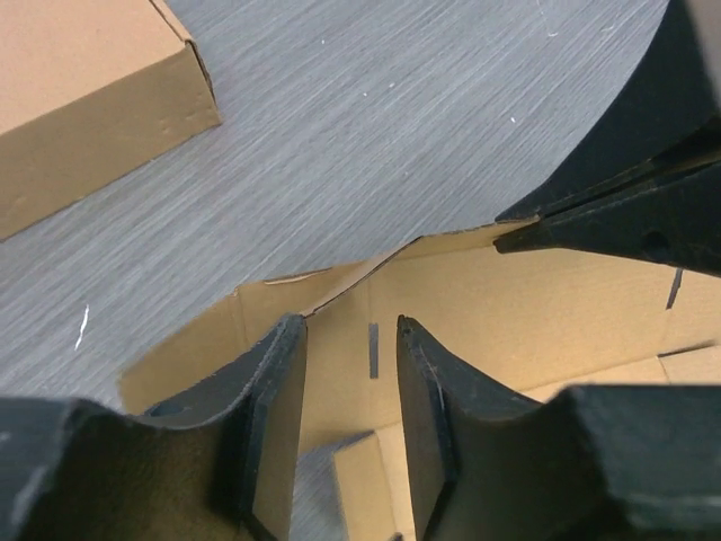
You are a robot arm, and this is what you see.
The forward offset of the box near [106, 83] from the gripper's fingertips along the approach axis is 14.4 cm.
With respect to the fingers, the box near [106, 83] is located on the left.
